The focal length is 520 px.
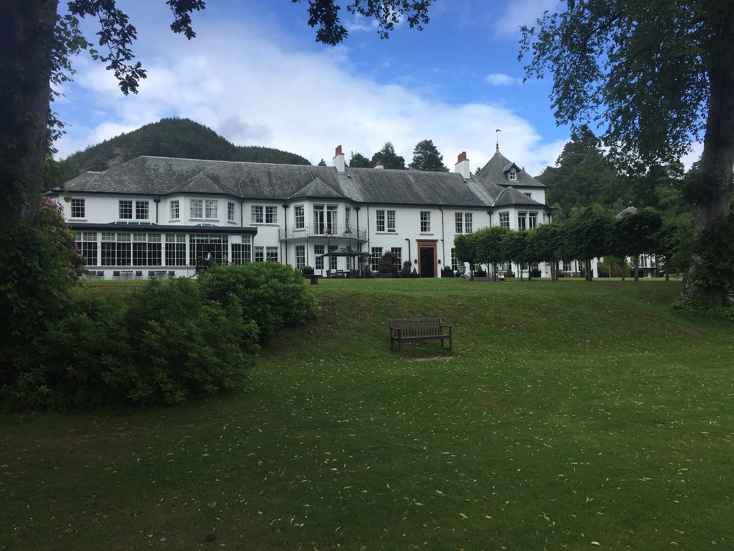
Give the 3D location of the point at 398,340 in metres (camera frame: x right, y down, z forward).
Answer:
(0.83, 1.71, 13.85)

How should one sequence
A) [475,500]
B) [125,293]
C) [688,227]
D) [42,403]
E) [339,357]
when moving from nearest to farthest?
[475,500] → [42,403] → [339,357] → [125,293] → [688,227]

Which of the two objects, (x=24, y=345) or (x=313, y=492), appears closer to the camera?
(x=313, y=492)

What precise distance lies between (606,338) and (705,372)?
5036 mm

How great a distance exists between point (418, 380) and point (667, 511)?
604 centimetres

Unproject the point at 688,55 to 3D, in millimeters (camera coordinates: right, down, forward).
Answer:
(11119, -7594, 18047)

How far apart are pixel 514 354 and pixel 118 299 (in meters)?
9.75

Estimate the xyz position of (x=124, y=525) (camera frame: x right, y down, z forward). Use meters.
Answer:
(-1.92, 1.97, 4.12)

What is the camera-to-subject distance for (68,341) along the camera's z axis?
762 cm

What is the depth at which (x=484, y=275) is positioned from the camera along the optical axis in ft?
118

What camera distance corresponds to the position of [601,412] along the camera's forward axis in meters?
7.63

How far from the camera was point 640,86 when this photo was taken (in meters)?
18.0

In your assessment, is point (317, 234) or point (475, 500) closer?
point (475, 500)

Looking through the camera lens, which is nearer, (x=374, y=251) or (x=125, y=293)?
(x=125, y=293)

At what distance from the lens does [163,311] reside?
341 inches

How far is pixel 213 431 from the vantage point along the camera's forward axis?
6684mm

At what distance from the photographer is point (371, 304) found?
16.6 meters

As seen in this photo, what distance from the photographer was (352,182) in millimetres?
43312

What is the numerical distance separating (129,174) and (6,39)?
3276cm

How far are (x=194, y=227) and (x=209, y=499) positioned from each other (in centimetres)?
2828

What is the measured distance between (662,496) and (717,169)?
18849 mm

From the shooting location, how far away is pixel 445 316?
1664cm

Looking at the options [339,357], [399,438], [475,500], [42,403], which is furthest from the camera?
[339,357]
